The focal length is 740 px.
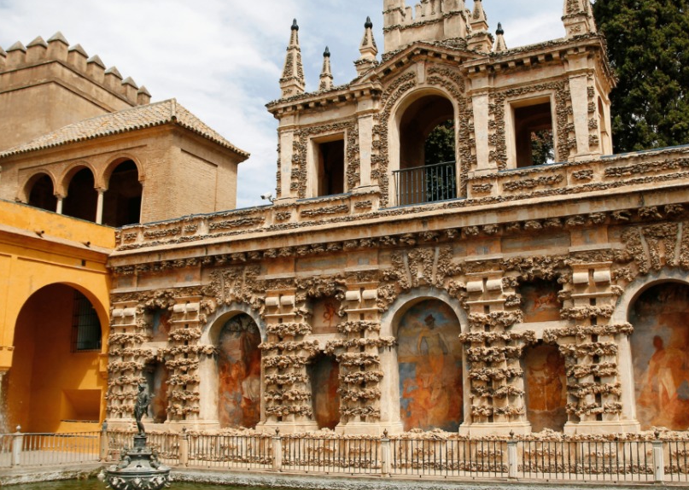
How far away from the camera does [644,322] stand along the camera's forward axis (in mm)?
17408

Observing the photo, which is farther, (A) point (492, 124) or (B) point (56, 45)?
(B) point (56, 45)

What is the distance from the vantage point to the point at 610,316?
17.1m

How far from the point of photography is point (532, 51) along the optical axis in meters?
20.2

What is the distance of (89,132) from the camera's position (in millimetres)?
28645

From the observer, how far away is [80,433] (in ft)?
69.5

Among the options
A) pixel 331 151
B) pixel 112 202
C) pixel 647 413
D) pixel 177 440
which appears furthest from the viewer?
pixel 112 202

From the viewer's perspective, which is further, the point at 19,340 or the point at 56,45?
the point at 56,45

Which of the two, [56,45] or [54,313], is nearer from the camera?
[54,313]

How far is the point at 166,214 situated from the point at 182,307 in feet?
14.9

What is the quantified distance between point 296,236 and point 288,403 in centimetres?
476

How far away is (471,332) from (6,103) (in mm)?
26618

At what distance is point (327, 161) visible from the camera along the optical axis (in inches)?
989

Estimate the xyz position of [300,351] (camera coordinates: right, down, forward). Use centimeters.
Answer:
(-125, 302, 2104)

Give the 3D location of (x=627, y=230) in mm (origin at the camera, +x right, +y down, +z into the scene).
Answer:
(6825, -360, 17482)

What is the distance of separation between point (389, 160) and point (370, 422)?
304 inches

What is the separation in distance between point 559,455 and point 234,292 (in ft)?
34.9

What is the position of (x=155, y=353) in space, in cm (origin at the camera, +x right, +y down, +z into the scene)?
(-602, 348, 2391)

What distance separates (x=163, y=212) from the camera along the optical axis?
2661 cm

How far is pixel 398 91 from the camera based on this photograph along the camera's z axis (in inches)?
885

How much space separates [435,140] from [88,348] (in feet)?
59.4

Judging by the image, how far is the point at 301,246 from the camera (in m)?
21.5

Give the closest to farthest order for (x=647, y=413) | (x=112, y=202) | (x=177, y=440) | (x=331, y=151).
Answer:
1. (x=647, y=413)
2. (x=177, y=440)
3. (x=331, y=151)
4. (x=112, y=202)
